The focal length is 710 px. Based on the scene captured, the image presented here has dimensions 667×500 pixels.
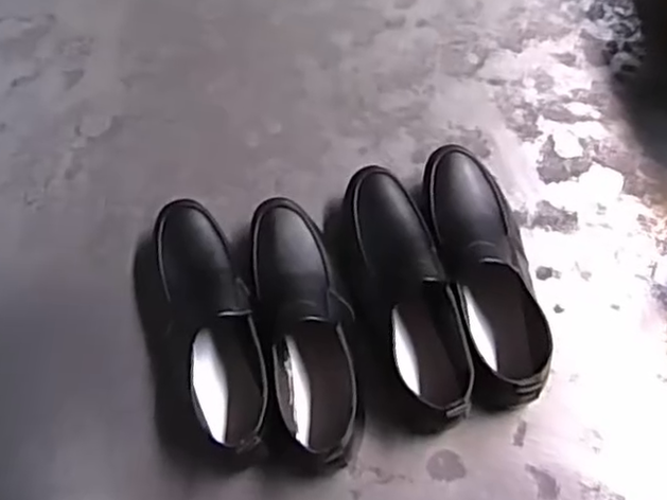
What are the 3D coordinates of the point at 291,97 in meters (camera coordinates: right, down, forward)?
(-0.053, -0.192, 0.895)

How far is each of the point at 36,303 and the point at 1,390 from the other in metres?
0.100

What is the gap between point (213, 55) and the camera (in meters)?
0.926

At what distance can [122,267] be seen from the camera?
0.805 metres

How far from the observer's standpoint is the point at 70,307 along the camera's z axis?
0.790m

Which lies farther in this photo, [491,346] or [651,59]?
[651,59]

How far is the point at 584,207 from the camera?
825mm

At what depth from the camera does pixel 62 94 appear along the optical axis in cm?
91.6

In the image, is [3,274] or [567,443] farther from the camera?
[3,274]

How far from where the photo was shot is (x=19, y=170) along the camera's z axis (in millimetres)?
871

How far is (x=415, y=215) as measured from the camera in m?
0.762

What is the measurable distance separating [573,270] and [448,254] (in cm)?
15.6

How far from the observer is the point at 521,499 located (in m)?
0.692

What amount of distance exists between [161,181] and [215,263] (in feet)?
0.530

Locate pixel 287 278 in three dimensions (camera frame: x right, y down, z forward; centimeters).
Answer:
(-4.8, 2.9, 74.0)

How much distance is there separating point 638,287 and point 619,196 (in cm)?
11.5

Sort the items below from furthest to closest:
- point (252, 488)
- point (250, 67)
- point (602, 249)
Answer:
point (250, 67) > point (602, 249) > point (252, 488)

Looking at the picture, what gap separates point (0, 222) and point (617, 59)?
0.793 m

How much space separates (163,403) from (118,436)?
63mm

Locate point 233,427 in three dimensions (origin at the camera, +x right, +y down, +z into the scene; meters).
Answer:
(-0.101, 0.180, 0.720)

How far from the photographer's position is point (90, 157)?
0.875m

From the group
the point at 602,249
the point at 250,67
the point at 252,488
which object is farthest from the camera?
the point at 250,67

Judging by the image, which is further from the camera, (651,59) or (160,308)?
(651,59)
